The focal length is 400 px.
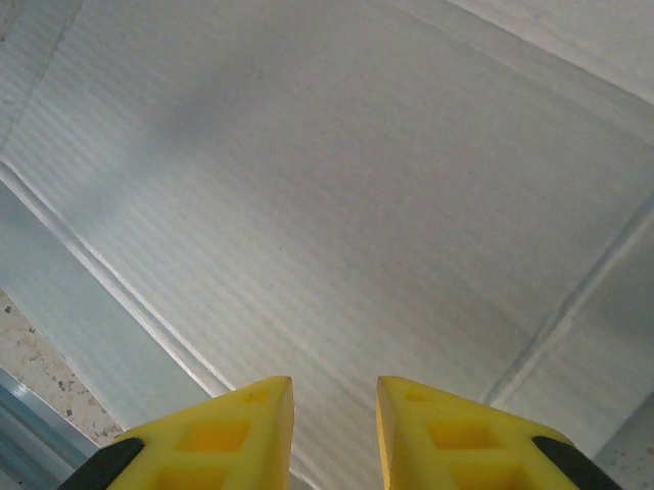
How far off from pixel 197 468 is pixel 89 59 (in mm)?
153

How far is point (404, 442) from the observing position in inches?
2.48

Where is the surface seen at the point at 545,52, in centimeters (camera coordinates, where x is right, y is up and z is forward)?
(5.5, 5.0, 10.0)

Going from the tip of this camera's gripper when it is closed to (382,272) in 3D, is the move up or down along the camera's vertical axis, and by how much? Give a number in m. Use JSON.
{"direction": "up", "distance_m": 0.028}

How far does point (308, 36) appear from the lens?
12.0cm

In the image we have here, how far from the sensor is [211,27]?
0.430ft

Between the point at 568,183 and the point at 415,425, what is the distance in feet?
0.229

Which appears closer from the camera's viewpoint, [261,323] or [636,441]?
[636,441]

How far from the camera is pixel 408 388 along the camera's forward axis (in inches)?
3.22

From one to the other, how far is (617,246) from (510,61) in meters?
0.053

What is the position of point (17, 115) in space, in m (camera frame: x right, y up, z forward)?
(-0.124, 0.053, 0.157)

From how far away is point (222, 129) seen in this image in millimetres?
127

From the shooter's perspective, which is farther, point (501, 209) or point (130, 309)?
point (130, 309)

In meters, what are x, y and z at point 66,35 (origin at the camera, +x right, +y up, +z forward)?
(-0.100, 0.082, 0.152)

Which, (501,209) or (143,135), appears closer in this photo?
(501,209)

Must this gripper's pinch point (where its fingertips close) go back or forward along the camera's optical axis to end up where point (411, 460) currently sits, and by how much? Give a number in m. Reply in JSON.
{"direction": "back", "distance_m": 0.034}

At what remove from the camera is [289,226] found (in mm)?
118

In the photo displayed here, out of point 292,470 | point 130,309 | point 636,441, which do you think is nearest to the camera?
point 636,441

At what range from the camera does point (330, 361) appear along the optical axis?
0.112m

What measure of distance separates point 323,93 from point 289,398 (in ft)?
0.277

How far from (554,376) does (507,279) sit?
25 millimetres

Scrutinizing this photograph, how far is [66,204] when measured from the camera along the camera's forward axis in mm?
146

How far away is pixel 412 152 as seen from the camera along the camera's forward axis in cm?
10.8

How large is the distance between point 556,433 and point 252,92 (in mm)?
117

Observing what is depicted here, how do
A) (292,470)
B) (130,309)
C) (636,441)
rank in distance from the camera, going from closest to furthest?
(636,441)
(292,470)
(130,309)

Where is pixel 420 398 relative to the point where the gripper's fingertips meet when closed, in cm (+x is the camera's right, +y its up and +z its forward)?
(1.7, 0.5, -1.5)

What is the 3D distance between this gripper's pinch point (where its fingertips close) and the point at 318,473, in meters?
0.034
